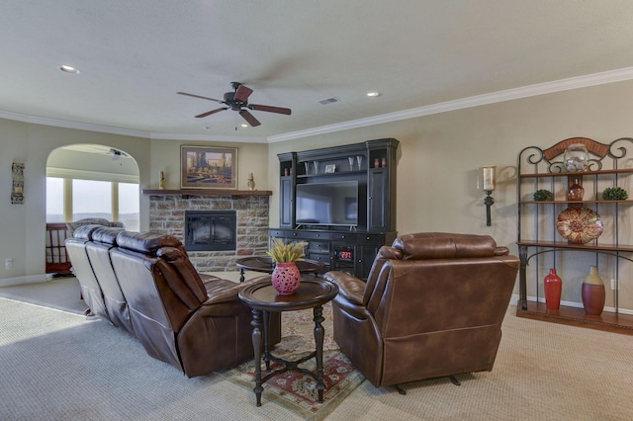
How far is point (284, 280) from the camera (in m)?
2.04
